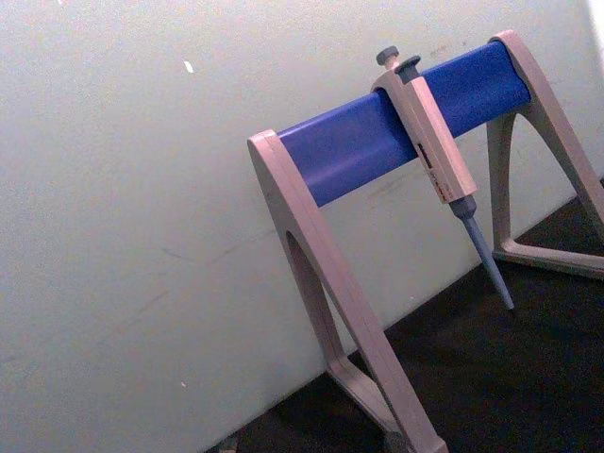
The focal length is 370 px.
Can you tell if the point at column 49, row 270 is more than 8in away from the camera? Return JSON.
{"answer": true}
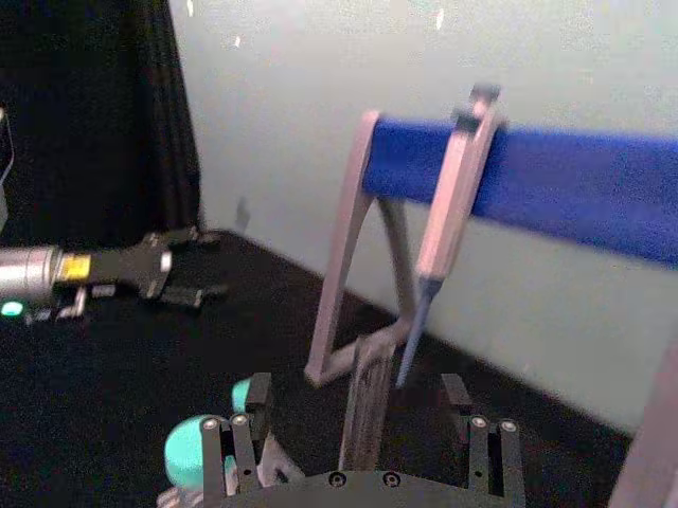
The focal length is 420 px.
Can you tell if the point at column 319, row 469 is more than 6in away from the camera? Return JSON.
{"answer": true}
